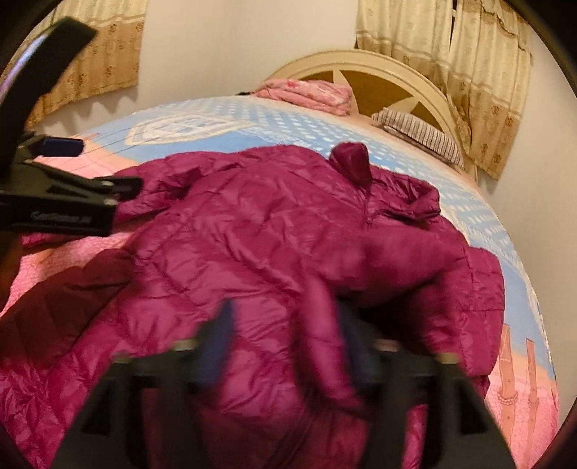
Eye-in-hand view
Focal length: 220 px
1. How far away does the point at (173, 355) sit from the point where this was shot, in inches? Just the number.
2.7
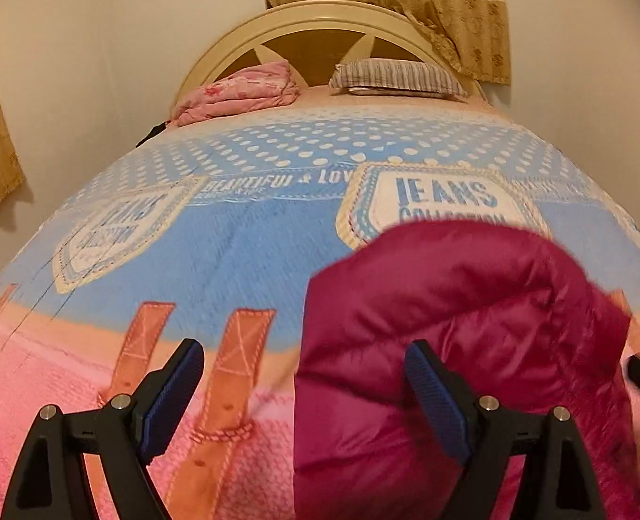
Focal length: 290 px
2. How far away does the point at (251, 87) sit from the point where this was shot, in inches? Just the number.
40.7
